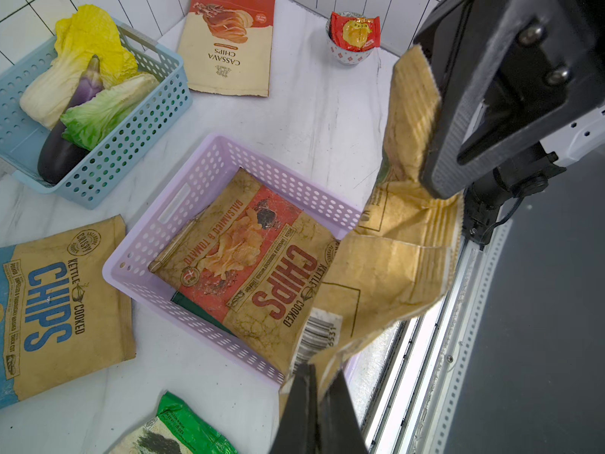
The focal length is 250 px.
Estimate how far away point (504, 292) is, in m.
0.45
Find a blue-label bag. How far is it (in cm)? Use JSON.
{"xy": [27, 306], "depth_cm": 35.3}
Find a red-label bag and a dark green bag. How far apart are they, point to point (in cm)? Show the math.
Red-label bag: at (253, 255), depth ≈ 39.6 cm
Dark green bag: at (199, 314), depth ≈ 38.2 cm
Offset across the image ≈ 11.3 cm
Depth offset = 39.6 - 38.2 = 1.4 cm
Straight-line distance = √(offset across the image² + depth offset²) = √(11.3² + 1.4²) = 11.4 cm
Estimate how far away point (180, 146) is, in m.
0.47
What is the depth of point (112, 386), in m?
0.35
